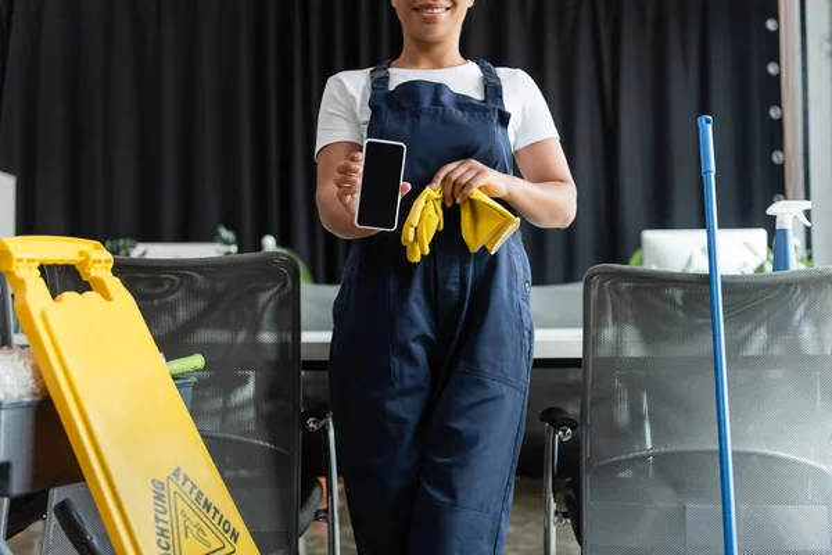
From the image, the width of the spray bottle is estimated at 0.07 m.
Width-wise, the smartphone comes in at 0.07 m.
Taking its longest dimension, the smartphone measures about 0.15 m.
In this photo, of the smartphone and the spray bottle, the more distant one is the spray bottle.
The distance from the smartphone seen at <380, 185> to the yellow rubber glove seen at <423, 224> is 0.10 m.
The spray bottle seen at <785, 231> and the white t-shirt seen at <459, 81> sit about 0.86 m from each other.
